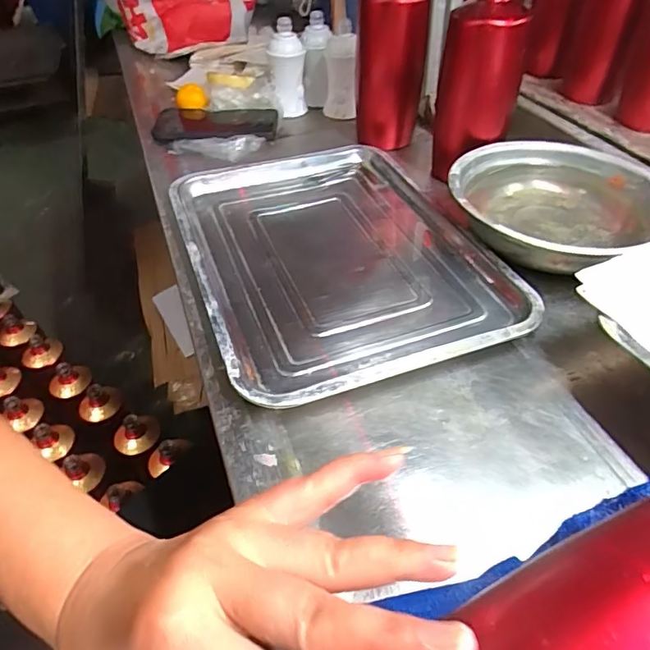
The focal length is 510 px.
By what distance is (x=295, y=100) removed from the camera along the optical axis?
2.417 ft

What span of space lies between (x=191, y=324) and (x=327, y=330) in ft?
0.368

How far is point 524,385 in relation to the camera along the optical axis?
376 mm

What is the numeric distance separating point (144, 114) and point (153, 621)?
1.047 meters

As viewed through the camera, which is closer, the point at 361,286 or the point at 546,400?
the point at 546,400

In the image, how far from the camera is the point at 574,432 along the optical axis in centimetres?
34.6

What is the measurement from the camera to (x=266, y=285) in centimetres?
46.1

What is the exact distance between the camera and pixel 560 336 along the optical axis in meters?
0.413

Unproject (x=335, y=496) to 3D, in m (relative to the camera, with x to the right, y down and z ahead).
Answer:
(0.004, 0.073, 0.215)

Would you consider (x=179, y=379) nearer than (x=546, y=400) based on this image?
No

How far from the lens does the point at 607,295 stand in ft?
1.198

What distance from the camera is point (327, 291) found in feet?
1.498

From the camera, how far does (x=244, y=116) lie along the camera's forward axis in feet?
2.412

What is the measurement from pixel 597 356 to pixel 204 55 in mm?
832

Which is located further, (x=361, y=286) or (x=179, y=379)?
(x=179, y=379)

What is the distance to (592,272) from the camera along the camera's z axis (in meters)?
0.365

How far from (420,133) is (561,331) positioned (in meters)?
0.414

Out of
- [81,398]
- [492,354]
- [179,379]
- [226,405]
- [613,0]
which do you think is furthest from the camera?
[179,379]

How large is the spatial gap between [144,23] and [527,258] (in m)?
0.880

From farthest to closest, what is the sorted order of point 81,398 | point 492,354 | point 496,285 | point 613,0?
point 81,398
point 613,0
point 496,285
point 492,354

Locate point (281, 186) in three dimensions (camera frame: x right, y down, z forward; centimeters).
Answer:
(-5.1, -16.2, 59.6)

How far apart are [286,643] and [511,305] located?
335mm

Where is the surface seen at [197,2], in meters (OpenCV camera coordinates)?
(-0.236, -0.597, 0.938)
